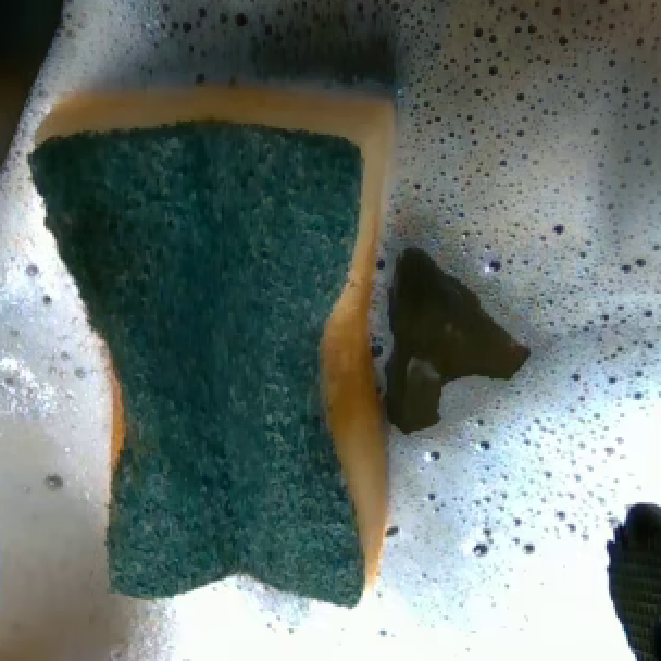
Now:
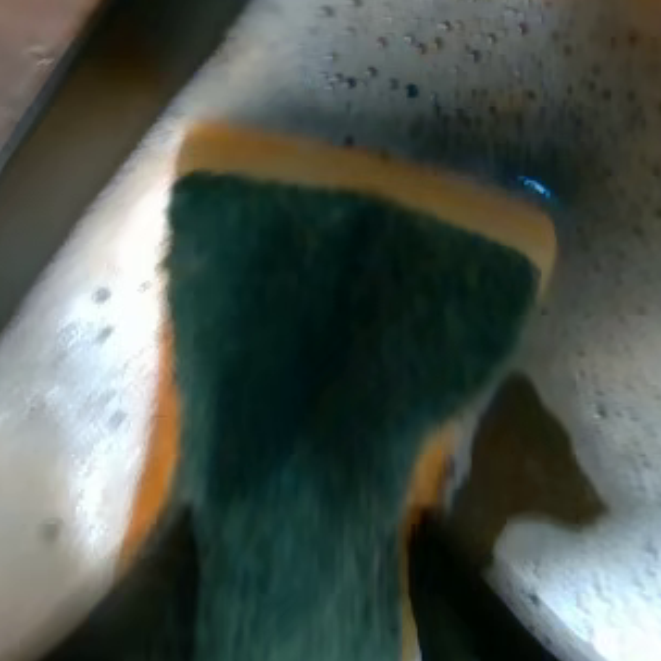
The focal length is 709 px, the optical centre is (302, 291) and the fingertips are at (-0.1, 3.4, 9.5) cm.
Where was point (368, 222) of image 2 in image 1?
[205, 144]
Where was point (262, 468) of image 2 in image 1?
[188, 379]
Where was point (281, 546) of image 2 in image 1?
[228, 442]
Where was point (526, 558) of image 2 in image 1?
[469, 411]
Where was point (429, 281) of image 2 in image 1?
[268, 181]
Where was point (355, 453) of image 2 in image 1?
[254, 347]
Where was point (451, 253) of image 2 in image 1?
[277, 152]
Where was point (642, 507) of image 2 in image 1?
[557, 341]
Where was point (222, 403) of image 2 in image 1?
[130, 329]
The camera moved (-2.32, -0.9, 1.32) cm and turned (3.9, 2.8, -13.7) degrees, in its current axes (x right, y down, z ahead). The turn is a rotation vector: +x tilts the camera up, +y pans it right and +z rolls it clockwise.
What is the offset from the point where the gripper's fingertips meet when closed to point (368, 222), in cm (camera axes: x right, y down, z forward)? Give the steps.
Same point in image 1: (205, 144)
Lens distortion: small
With the camera's turn undone = (205, 144) rotated by (-3.9, -2.8, 13.7) degrees = (203, 170)
Disparity in x = 203 - 368 = -165 px
Pixels from centre = 203 - 302 = -99 px
Depth = (focal length · move right - pixels from centre · move ahead) / disparity = (709 · (-2.32) - (-99) · 1.32) / (-165) = (-1644.88 - (-130.68)) / (-165) = -1514.2 / (-165) = 9.2 cm
Right of the camera = (x - centre x) · depth / focal length = (368 - 302) · 9.2 / 709 = 0.9 cm
Down from the camera = (y - centre y) · depth / focal length = (222 - 291) · 9.2 / 709 = -0.9 cm
Offset = (right, down, depth) - fingertips = (0.9, -0.9, 9.2) - (-0.1, 3.4, 9.5) = (1.0, -4.3, -0.3) cm
Would the fingertips close on that exact spot? no
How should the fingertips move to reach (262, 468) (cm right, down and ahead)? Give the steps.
Same point in image 1: (188, 379)
Lens distortion: small
With the camera's turn undone = (188, 379) rotated by (-3.9, -2.8, 13.7) degrees = (127, 395)
Disparity in x = 127 - 262 = -135 px
Pixels from centre = 127 - 302 = -175 px
Depth = (focal length · move right - pixels from centre · move ahead) / disparity = (709 · (-2.32) - (-175) · 1.32) / (-135) = (-1644.88 - (-231)) / (-135) = -1413.88 / (-135) = 10.5 cm
Right of the camera = (x - centre x) · depth / focal length = (262 - 302) · 10.5 / 709 = -0.6 cm
Down from the camera = (y - centre y) · depth / focal length = (468 - 291) · 10.5 / 709 = 2.6 cm
Offset = (right, down, depth) - fingertips = (-0.6, 2.6, 10.5) - (-0.1, 3.4, 9.5) = (-0.5, -0.8, 1.0) cm
Would the fingertips close on that exact spot? maybe
